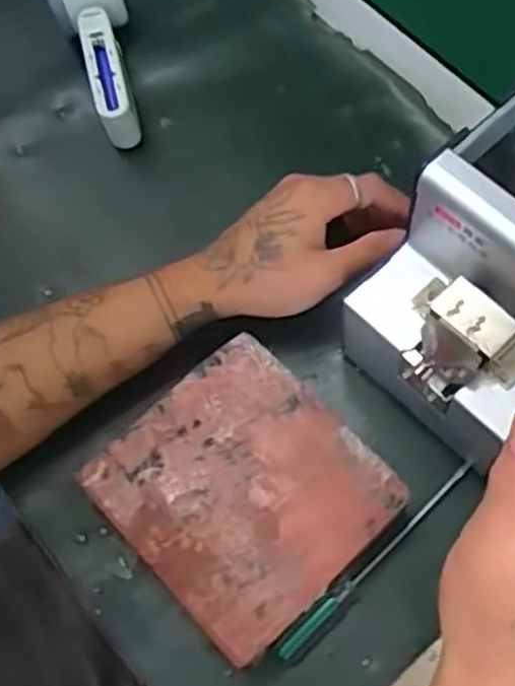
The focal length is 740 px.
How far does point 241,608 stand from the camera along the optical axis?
39.7 cm

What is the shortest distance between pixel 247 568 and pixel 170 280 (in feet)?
0.592

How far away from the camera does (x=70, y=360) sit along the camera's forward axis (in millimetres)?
452

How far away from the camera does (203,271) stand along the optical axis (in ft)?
1.536

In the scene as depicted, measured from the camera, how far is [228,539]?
412mm

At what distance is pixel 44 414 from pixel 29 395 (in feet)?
0.056

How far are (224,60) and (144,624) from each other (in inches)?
16.77

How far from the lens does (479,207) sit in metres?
0.357

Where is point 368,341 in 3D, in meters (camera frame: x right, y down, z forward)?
(0.065, -0.001, 0.425)

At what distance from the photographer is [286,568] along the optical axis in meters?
0.402

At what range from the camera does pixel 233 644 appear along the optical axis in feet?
1.275

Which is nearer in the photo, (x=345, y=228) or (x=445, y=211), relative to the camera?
(x=445, y=211)

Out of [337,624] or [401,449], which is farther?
[401,449]

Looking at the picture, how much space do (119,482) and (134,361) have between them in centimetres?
7.8

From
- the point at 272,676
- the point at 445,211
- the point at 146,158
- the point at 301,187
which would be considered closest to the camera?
the point at 445,211

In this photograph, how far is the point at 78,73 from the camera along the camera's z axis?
0.625 m

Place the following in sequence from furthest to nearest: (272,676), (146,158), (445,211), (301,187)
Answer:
(146,158)
(301,187)
(272,676)
(445,211)

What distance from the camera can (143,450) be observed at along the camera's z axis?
1.431 feet

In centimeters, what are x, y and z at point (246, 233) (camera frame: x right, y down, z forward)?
(-0.5, -6.8, 46.5)

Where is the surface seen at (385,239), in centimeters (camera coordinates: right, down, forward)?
(8.3, -6.6, 46.8)

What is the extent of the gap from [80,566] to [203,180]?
0.299m

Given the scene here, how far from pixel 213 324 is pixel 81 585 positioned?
0.171 metres

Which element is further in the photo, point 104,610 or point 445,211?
point 104,610
